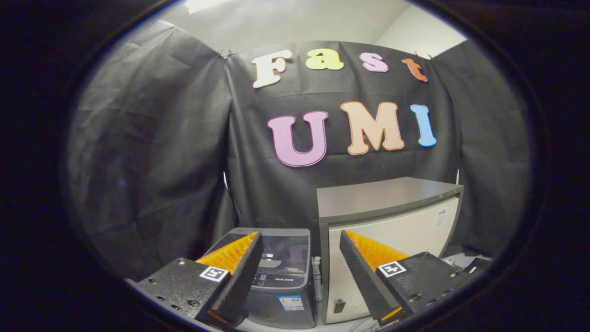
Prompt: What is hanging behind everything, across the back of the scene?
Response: It is a large black cloth or curtain.

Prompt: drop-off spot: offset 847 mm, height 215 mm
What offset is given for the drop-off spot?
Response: 847 mm

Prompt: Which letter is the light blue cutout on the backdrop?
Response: I

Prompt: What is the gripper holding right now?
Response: The gripper is open and isn't holding anything.

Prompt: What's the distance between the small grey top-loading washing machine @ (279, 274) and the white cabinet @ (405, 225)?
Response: The distance is about 0.387 m.

